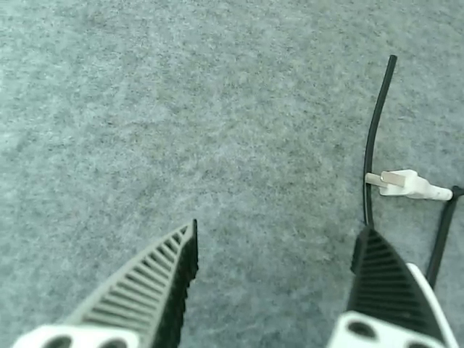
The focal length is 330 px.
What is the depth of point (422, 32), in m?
0.288
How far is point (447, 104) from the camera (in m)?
0.253
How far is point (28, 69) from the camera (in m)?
0.200
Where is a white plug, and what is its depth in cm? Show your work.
Pixel: (396, 183)
Endpoints: (364, 179), (440, 187)
Span in the image = √((440 − 364)² + (187 − 179)²) = 76 px
Actual span ≈ 4.6 cm
Depth = focal length × actual span ÷ span in the image = 330 × 4.6 ÷ 76 = 20.0 cm
